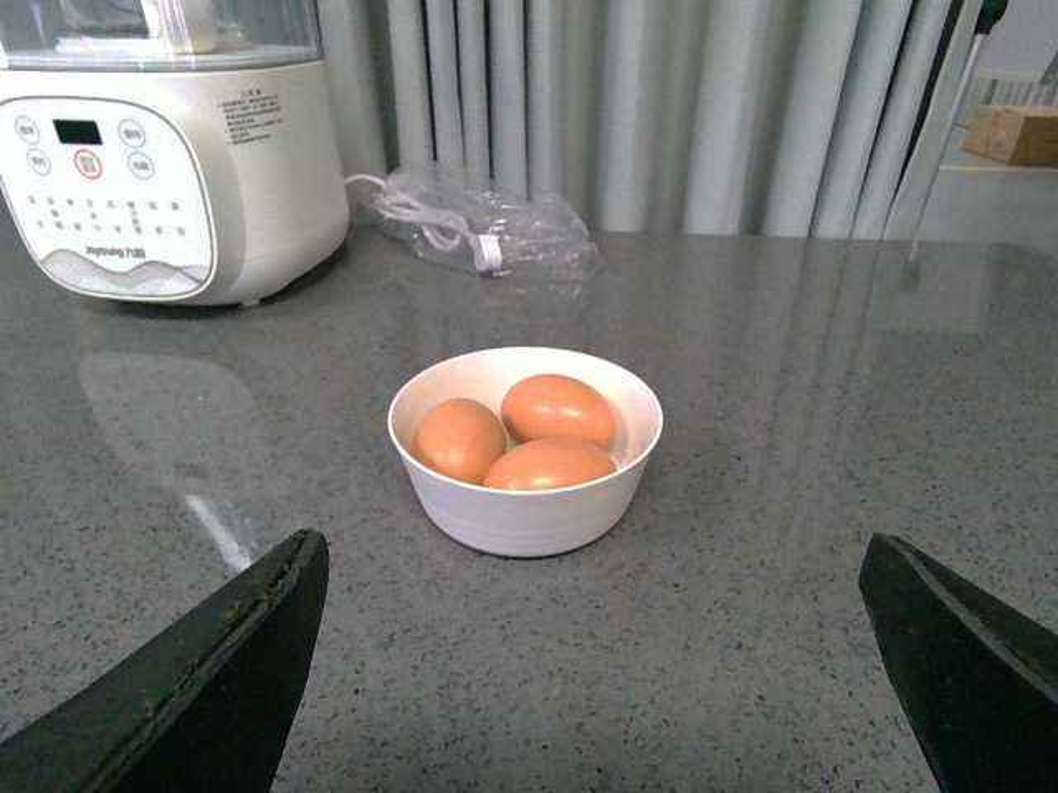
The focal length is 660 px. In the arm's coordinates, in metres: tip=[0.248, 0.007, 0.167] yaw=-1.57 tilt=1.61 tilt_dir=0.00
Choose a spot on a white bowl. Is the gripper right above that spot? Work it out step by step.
White bowl: pixel (529, 514)
Going straight down, the gripper lands: below the picture
Offset right in the picture: about -0.010 m
Offset up in the picture: about 0.121 m
Picture right, in the arm's axes = (cos(yaw), sin(yaw)) = (cos(-1.57), sin(-1.57)) = (0.001, -1.000)
Picture up, in the arm's axes = (-sin(yaw), cos(yaw)) = (1.000, 0.001)
Move = offset right * picture right + offset up * picture up = -0.010 * (0.001, -1.000) + 0.121 * (1.000, 0.001) = (0.121, 0.010) m
Target = tip + move = (0.248, 0.007) + (0.121, 0.010) = (0.369, 0.017) m
Length of the move = sqrt(0.121^2 + 0.010^2) = 0.121 m
Lined up (within 0.02 m)? 0.121 >= 0.02, so no
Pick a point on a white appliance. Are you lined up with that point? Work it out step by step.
White appliance: pixel (151, 149)
Going straight down, the gripper lands: below the picture
Offset right in the picture: about -0.245 m
Offset up in the picture: about 0.357 m
Picture right, in the arm's axes = (cos(yaw), sin(yaw)) = (cos(-1.57), sin(-1.57)) = (0.001, -1.000)
Picture up, in the arm's axes = (-sin(yaw), cos(yaw)) = (1.000, 0.001)
Move = offset right * picture right + offset up * picture up = -0.245 * (0.001, -1.000) + 0.357 * (1.000, 0.001) = (0.357, 0.245) m
Target = tip + move = (0.248, 0.007) + (0.357, 0.245) = (0.605, 0.252) m
Length of the move = sqrt(0.357^2 + 0.245^2) = 0.433 m
Lined up (within 0.02 m)? 0.433 >= 0.02, so no
